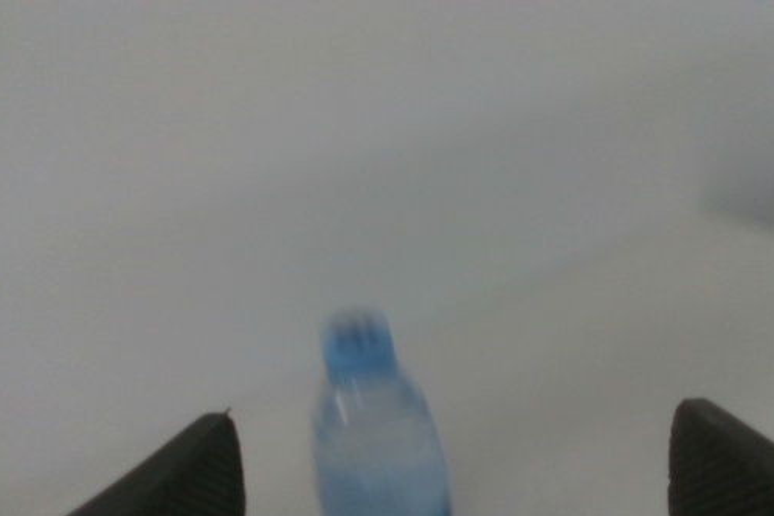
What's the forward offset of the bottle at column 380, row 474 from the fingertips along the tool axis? 168 mm
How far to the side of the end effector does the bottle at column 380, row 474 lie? 27 mm to the left
